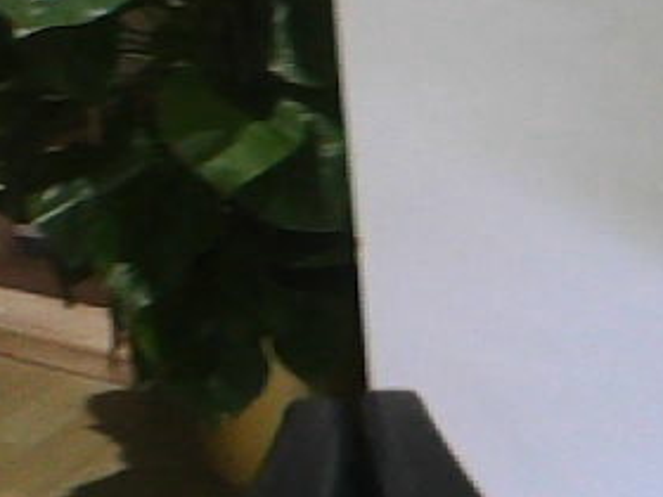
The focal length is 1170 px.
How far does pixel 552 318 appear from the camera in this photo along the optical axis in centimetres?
84.3

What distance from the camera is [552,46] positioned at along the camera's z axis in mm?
788

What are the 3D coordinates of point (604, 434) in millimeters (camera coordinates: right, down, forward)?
(194, 131, 840)

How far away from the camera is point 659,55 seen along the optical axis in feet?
2.460

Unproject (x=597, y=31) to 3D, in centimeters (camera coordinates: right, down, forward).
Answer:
(17.6, -14.3, 76.8)

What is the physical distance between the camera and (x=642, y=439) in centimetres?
82.6

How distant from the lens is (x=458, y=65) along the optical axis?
32.66 inches

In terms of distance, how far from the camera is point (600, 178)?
0.799 m

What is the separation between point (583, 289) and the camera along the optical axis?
827 millimetres

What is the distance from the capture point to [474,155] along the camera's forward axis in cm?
84.4

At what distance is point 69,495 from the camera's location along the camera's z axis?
5.575 feet

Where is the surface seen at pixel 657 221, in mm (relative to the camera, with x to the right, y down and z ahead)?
(218, -18, 785)
